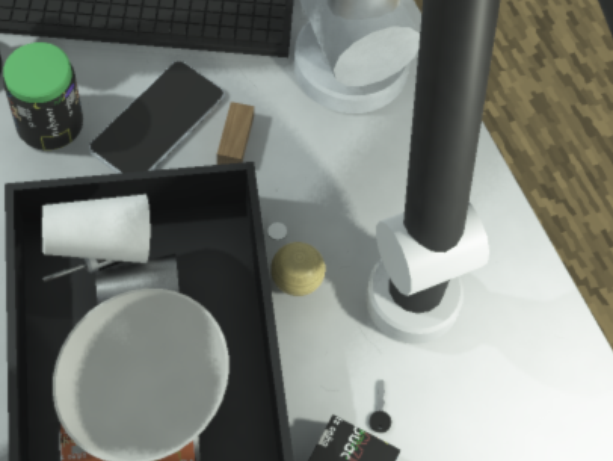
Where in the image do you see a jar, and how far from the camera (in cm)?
(43, 95), 122.2 cm

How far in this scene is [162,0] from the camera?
4.599ft

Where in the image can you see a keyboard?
(144,0)

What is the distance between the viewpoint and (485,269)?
1284mm

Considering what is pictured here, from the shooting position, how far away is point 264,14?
1.40m

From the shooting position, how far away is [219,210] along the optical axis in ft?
4.24

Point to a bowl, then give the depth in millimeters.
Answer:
(141, 375), 1143 millimeters

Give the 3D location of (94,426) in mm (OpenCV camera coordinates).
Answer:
(-200, 185, 1113)

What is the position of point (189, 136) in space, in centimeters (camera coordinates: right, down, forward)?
(-13.3, -10.6, 133.7)

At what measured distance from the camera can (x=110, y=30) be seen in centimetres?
138.1

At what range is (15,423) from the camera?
109.6 centimetres

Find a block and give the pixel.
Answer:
(236, 133)

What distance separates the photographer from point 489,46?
0.91m

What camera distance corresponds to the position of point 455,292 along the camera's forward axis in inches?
48.45
